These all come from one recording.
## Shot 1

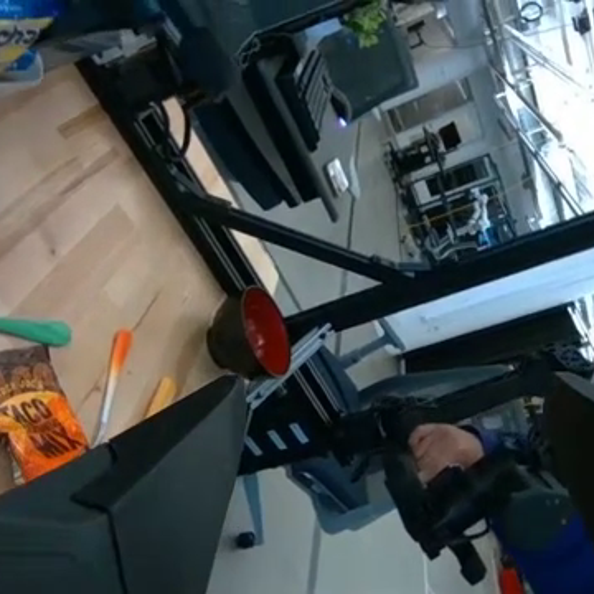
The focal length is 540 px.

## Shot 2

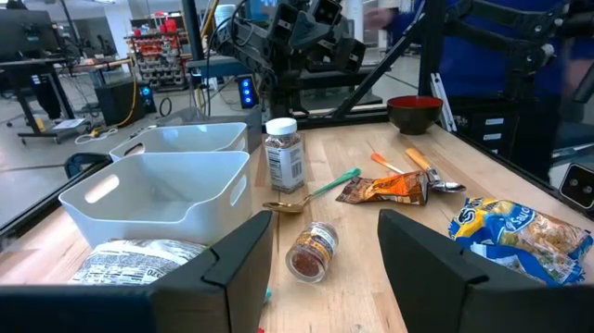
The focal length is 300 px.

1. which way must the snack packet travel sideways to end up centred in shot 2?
Left
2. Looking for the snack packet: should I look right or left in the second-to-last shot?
Left
